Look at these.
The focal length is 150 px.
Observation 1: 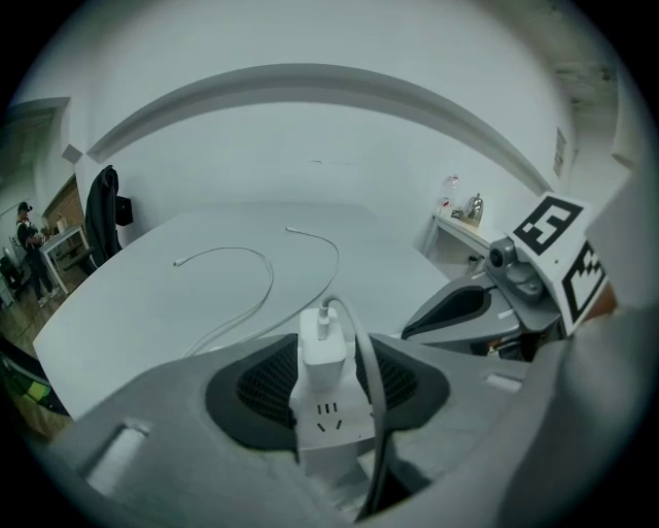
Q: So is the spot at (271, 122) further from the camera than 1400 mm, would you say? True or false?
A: false
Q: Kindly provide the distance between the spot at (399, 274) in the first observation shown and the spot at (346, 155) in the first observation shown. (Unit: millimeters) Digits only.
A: 832
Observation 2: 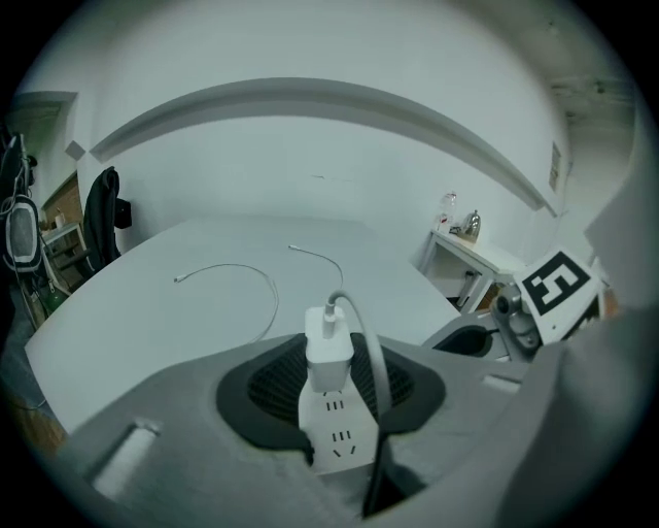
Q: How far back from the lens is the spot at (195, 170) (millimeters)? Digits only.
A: 782
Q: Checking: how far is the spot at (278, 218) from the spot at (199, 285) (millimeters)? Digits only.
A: 630
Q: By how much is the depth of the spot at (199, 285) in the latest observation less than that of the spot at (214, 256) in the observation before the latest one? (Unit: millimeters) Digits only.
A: 51
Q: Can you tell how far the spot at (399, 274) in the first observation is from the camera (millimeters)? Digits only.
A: 317
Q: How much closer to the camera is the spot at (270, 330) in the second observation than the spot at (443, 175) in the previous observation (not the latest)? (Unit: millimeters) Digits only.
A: 641
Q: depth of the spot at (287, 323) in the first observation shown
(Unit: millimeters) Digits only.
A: 199
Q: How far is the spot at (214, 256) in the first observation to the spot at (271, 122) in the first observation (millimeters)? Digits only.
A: 885
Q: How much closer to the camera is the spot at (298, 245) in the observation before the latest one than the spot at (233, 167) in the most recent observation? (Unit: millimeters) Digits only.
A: 412
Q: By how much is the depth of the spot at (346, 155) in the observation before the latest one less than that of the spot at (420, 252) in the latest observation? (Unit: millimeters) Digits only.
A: 314
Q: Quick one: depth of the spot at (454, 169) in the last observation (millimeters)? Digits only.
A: 833
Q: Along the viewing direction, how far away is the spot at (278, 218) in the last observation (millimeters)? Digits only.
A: 833
